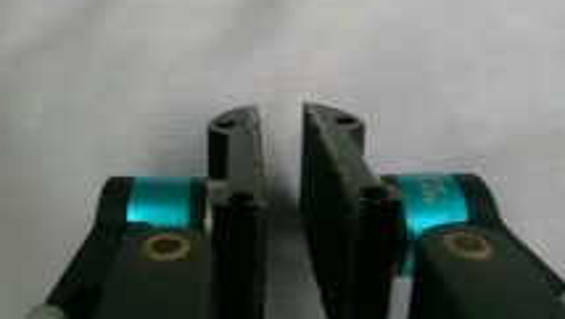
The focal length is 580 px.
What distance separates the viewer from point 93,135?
6.06 inches

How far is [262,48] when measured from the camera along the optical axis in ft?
0.519

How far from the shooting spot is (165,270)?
0.065m

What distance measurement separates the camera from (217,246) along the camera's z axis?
7.9 cm

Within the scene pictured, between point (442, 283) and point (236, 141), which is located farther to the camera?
point (236, 141)

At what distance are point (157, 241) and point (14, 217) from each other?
0.107m

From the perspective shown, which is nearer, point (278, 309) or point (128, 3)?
point (278, 309)

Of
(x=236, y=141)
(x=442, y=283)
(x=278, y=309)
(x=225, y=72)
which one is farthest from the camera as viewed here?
(x=225, y=72)

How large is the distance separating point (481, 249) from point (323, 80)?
0.092m

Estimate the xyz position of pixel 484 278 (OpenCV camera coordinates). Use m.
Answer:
(0.022, 0.013, 0.067)

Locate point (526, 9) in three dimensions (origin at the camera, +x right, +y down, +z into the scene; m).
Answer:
(0.067, -0.042, 0.164)

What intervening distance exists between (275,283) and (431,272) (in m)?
0.069

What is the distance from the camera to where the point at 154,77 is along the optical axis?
0.155 meters

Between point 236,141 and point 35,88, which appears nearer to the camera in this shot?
point 236,141

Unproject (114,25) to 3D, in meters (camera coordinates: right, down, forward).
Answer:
(-0.049, -0.039, 0.162)

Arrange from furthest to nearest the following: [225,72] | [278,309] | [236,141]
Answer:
[225,72] → [278,309] → [236,141]

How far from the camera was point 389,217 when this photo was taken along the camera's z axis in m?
0.079

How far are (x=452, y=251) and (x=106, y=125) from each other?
109 millimetres

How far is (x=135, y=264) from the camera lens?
65 mm

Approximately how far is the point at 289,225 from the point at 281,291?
0.054ft

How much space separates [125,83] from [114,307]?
4.22 inches

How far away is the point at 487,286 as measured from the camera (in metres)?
0.065

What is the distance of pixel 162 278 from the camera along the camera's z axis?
64 mm
